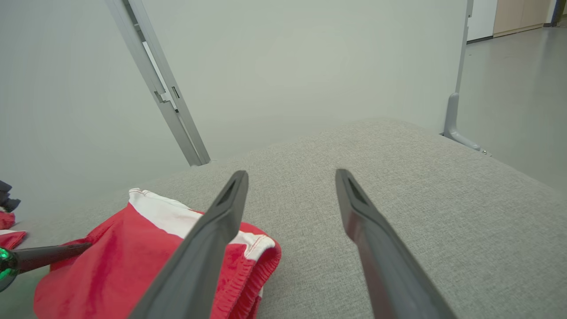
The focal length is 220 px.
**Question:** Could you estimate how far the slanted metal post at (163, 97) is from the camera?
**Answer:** 65.6 cm.

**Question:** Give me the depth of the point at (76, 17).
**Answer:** 52.8 cm.

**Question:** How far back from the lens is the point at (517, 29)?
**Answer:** 307.8 cm.

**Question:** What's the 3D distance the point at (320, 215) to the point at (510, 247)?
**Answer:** 17.5 cm.

